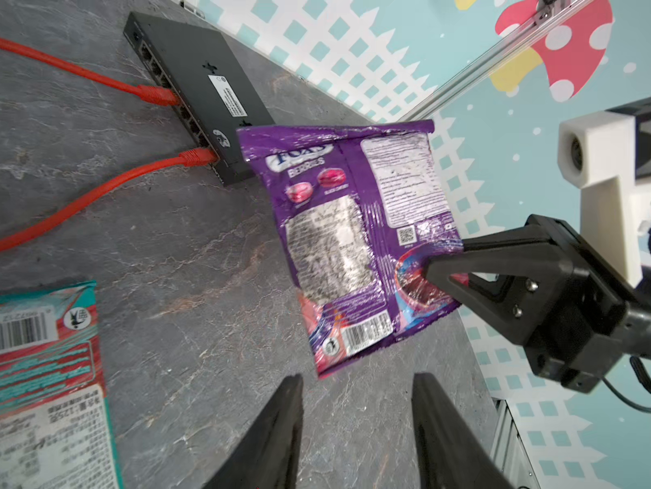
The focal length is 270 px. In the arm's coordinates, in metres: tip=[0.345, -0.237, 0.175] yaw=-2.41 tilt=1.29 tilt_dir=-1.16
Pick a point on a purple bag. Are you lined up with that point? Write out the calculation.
Purple bag: pixel (362, 211)
Spot straight below the gripper: (172, 430)
Gap right in the image ≈ 0.019 m
Gap up in the image ≈ 0.101 m
Image right, in the arm's axes = (cos(yaw), sin(yaw)) = (cos(-2.41), sin(-2.41)) = (-0.744, -0.668)
Image up, in the arm's axes = (-sin(yaw), cos(yaw)) = (0.668, -0.744)
Move = gap right × image right + gap up × image up = 0.019 × (-0.744, -0.668) + 0.101 × (0.668, -0.744) = (0.053, -0.088) m
Goal = tip + move = (0.345, -0.237) + (0.053, -0.088) = (0.398, -0.325) m
Length of the move = √(0.053² + (-0.088)²) = 0.103 m
Lined up (within 0.02 m)? 0.103 ≥ 0.02, so no
